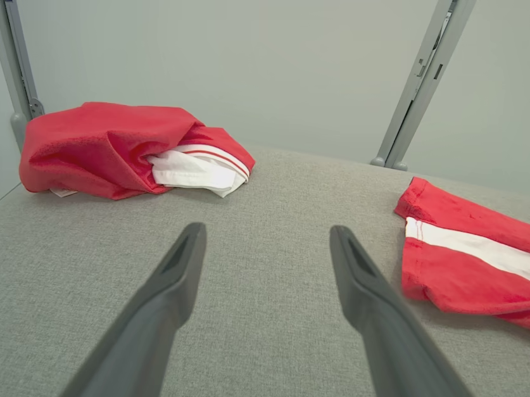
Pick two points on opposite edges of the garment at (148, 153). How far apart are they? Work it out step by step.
Physical size ≈ 25.0 cm
Opposite edges: (23, 145), (254, 160)
Size in the image = √((254 - 23)² + (160 - 145)²) = 231 px
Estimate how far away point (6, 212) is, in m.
0.322
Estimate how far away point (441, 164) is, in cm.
86.5
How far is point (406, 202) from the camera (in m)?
0.371
